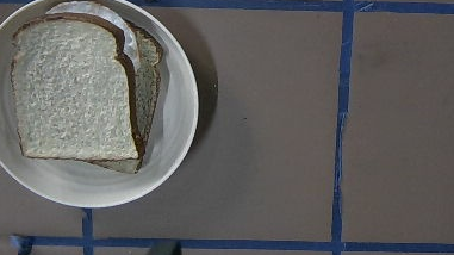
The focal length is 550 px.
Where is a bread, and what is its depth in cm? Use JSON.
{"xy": [72, 72], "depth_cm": 46.6}
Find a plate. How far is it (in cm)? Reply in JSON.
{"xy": [72, 182], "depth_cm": 51.7}
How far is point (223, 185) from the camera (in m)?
0.53
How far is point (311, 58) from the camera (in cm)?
51.4
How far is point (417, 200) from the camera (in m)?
0.54
